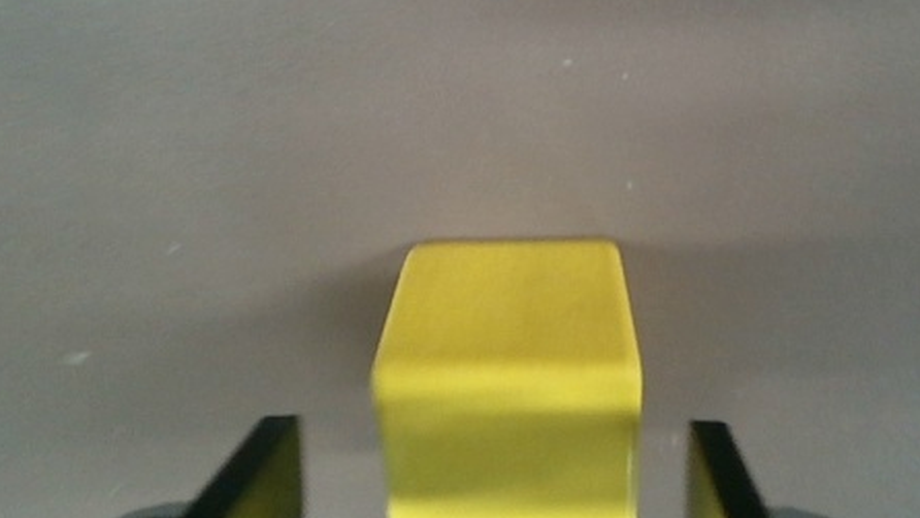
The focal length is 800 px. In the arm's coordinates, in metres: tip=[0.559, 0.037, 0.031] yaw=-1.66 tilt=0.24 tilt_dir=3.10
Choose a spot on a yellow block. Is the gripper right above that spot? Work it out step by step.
Yellow block: pixel (504, 380)
Where the gripper would land: (501, 452)
Error right in the picture ~ 0.002 m
Error up in the picture ~ 0.024 m
Picture right, in the arm's axes = (cos(yaw), sin(yaw)) = (cos(-1.66), sin(-1.66)) = (-0.089, -0.996)
Picture up, in the arm's axes = (-sin(yaw), cos(yaw)) = (0.996, -0.089)
Move = error right * picture right + error up * picture up = 0.002 * (-0.089, -0.996) + 0.024 * (0.996, -0.089) = (0.024, -0.004) m
Goal = tip + move = (0.559, 0.037) + (0.024, -0.004) = (0.583, 0.033) m
Length of the move = sqrt(0.024**2 + (-0.004)**2) = 0.024 m
Lined up (within 0.02 m)? 0.024 >= 0.02, so no
